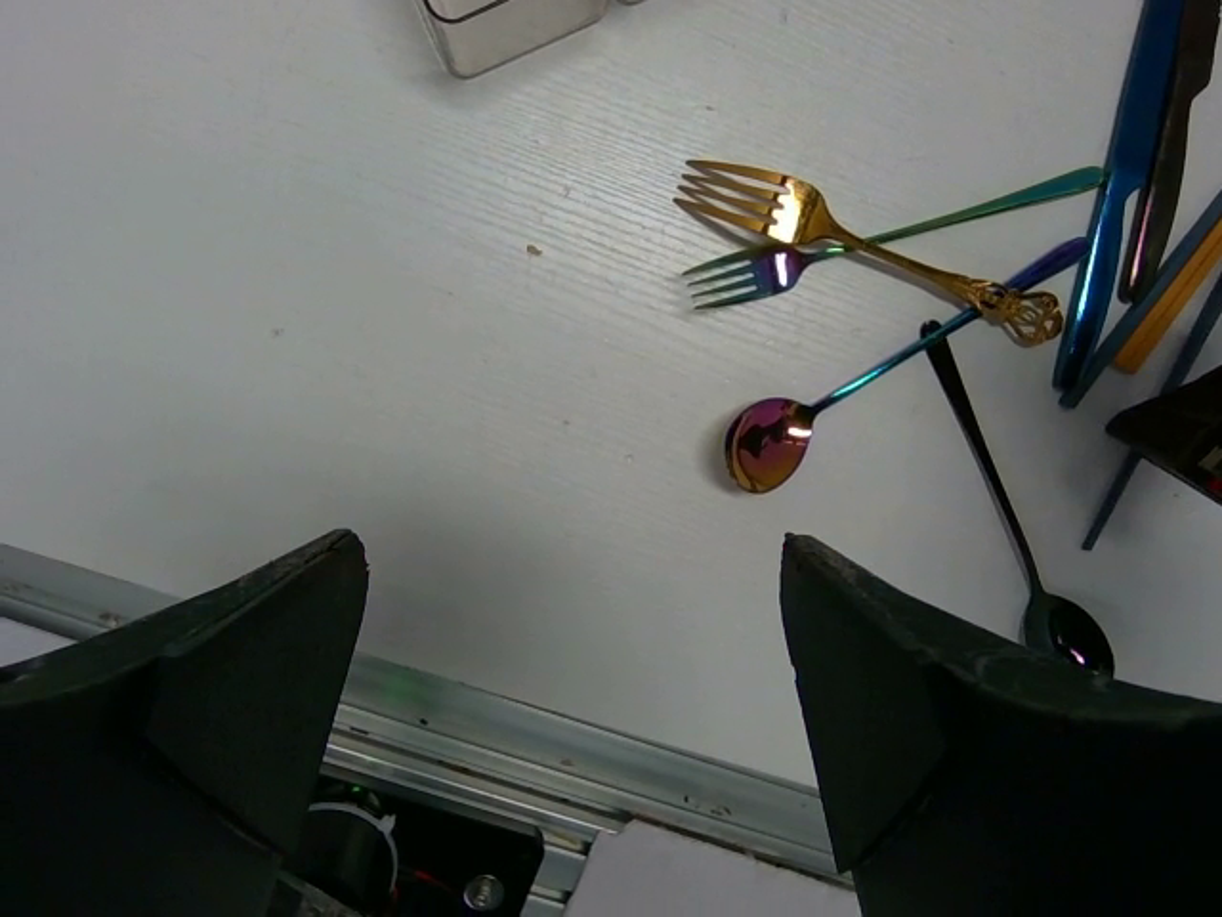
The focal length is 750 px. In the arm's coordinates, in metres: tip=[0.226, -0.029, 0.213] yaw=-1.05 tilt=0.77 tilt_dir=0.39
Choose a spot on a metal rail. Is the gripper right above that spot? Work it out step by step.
Metal rail: pixel (575, 747)
Going straight down, the gripper lands at: (533, 448)
Offset right in the image ~ 0.021 m
Offset up in the image ~ -0.156 m
Image right, in the arm's axes = (cos(yaw), sin(yaw)) = (cos(-1.05), sin(-1.05)) = (0.498, -0.867)
Image up, in the arm's axes = (-sin(yaw), cos(yaw)) = (0.867, 0.498)
Move = offset right * image right + offset up * image up = 0.021 * (0.498, -0.867) + (-0.156) * (0.867, 0.498) = (-0.125, -0.096) m
Target = tip + move = (0.226, -0.029) + (-0.125, -0.096) = (0.101, -0.125) m
Distance to move = sqrt((-0.125)**2 + (-0.096)**2) = 0.158 m
Lined up (within 0.02 m)? 0.158 >= 0.02, so no
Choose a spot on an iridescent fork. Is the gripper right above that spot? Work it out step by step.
Iridescent fork: pixel (764, 274)
Going straight down, the gripper lands at: (533, 448)
Offset right in the image ~ 0.107 m
Offset up in the image ~ 0.082 m
Image right, in the arm's axes = (cos(yaw), sin(yaw)) = (cos(-1.05), sin(-1.05)) = (0.498, -0.867)
Image up, in the arm's axes = (-sin(yaw), cos(yaw)) = (0.867, 0.498)
Move = offset right * image right + offset up * image up = 0.107 * (0.498, -0.867) + 0.082 * (0.867, 0.498) = (0.124, -0.052) m
Target = tip + move = (0.226, -0.029) + (0.124, -0.052) = (0.350, -0.081) m
Distance to move = sqrt(0.124**2 + (-0.052)**2) = 0.134 m
Lined up (within 0.02 m)? 0.134 >= 0.02, so no
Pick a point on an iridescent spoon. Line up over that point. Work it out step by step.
Iridescent spoon: pixel (768, 446)
Going straight down, the gripper lands at: (533, 448)
Offset right in the image ~ 0.105 m
Offset up in the image ~ 0.003 m
Image right, in the arm's axes = (cos(yaw), sin(yaw)) = (cos(-1.05), sin(-1.05)) = (0.498, -0.867)
Image up, in the arm's axes = (-sin(yaw), cos(yaw)) = (0.867, 0.498)
Move = offset right * image right + offset up * image up = 0.105 * (0.498, -0.867) + 0.003 * (0.867, 0.498) = (0.055, -0.090) m
Target = tip + move = (0.226, -0.029) + (0.055, -0.090) = (0.281, -0.119) m
Distance to move = sqrt(0.055**2 + (-0.090)**2) = 0.105 m
Lined up before the move (within 0.02 m)? 0.105 >= 0.02, so no
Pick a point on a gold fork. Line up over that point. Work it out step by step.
Gold fork: pixel (821, 228)
Going straight down, the gripper lands at: (533, 448)
Offset right in the image ~ 0.129 m
Offset up in the image ~ 0.100 m
Image right, in the arm's axes = (cos(yaw), sin(yaw)) = (cos(-1.05), sin(-1.05)) = (0.498, -0.867)
Image up, in the arm's axes = (-sin(yaw), cos(yaw)) = (0.867, 0.498)
Move = offset right * image right + offset up * image up = 0.129 * (0.498, -0.867) + 0.100 * (0.867, 0.498) = (0.151, -0.062) m
Target = tip + move = (0.226, -0.029) + (0.151, -0.062) = (0.377, -0.091) m
Distance to move = sqrt(0.151**2 + (-0.062)**2) = 0.163 m
Lined up before the move (within 0.02 m)? 0.163 >= 0.02, so no
